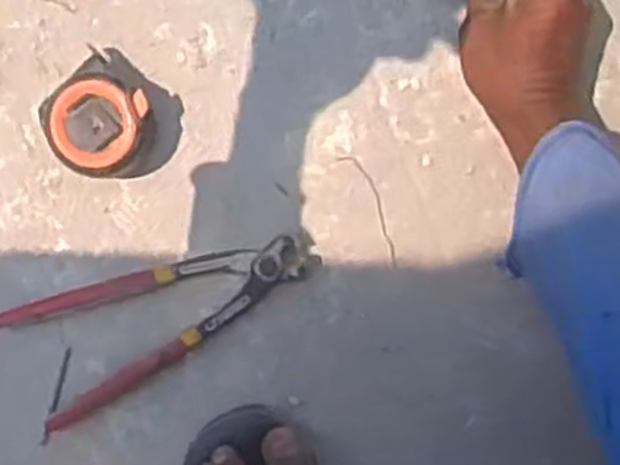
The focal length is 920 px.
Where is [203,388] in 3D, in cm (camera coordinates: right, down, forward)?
(-7.4, 10.8, 63.1)

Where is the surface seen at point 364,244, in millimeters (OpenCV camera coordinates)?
(37, 9, 630)

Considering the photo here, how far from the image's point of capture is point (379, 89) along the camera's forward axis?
2.037 ft

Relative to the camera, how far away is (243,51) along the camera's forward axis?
2.037ft

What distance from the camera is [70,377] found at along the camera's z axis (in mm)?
640

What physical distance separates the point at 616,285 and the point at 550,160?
94mm

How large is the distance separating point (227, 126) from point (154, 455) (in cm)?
23.7

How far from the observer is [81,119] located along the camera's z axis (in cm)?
58.6

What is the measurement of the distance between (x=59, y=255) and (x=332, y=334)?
0.198 metres

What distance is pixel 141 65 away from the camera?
2.041 feet

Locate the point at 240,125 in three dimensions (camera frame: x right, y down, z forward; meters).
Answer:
(-0.047, -0.073, 0.628)

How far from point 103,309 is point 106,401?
0.218 feet

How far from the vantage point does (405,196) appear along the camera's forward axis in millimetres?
626

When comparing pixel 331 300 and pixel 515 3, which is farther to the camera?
pixel 331 300

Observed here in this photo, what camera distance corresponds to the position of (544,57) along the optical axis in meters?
0.544

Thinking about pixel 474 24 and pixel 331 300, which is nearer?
pixel 474 24

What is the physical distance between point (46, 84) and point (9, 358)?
0.193 metres

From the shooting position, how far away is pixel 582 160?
1.631ft

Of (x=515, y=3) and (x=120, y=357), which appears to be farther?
(x=120, y=357)

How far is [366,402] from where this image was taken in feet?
2.098

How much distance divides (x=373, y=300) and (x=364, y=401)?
0.234 feet
